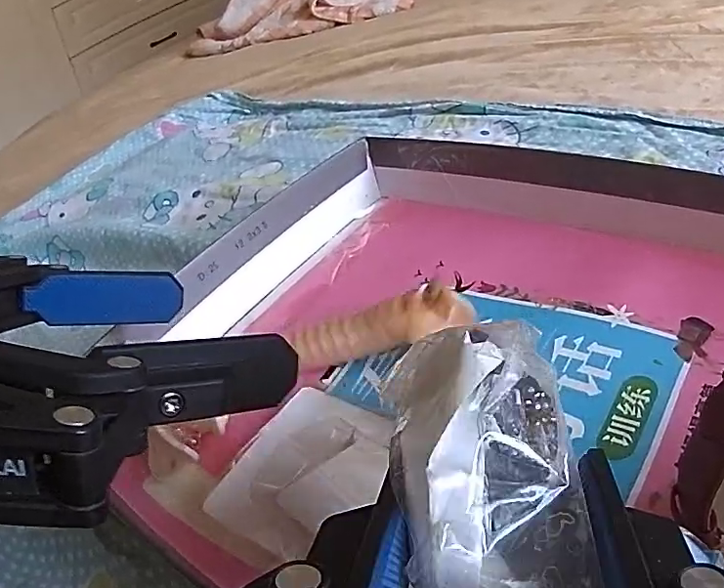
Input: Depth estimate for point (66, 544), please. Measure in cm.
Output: It's roughly 21.1 centimetres from the lens.
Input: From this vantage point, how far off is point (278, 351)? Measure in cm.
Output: The camera is 14.9 centimetres from point (278, 351).
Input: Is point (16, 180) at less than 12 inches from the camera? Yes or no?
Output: no
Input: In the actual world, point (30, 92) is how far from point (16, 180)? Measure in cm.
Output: It's about 141.4 centimetres.
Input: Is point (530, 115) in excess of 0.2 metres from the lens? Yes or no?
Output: yes
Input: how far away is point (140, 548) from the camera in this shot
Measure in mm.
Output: Point (140, 548) sits about 196 millimetres away.
